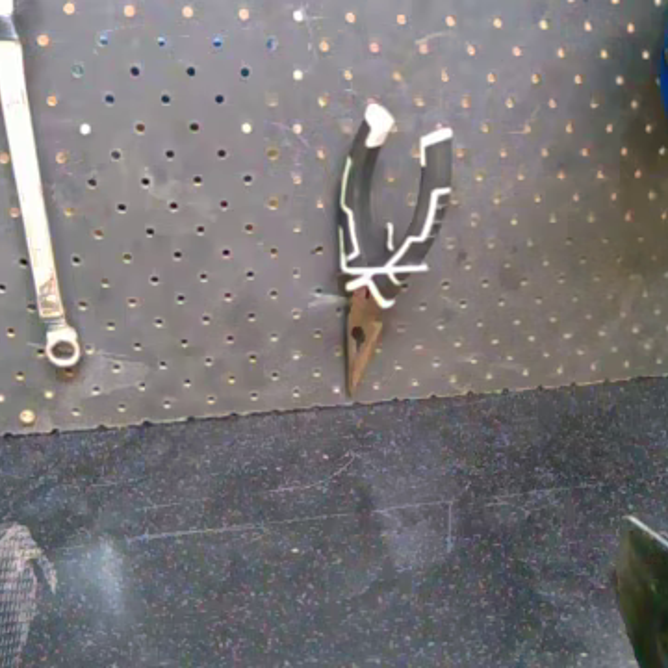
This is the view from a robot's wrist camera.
left or right to line up w/ the wrench?
Left

Compute the distance along the gripper's forward axis from the finger tips to the wrench. No need to be exact.
~213 mm

What advance is still needed to bring the fingertips level with the pliers at (379, 260)? No need to be exact.
~253 mm

Camera view: the pliers at (379, 260) left or right of the gripper?
Right

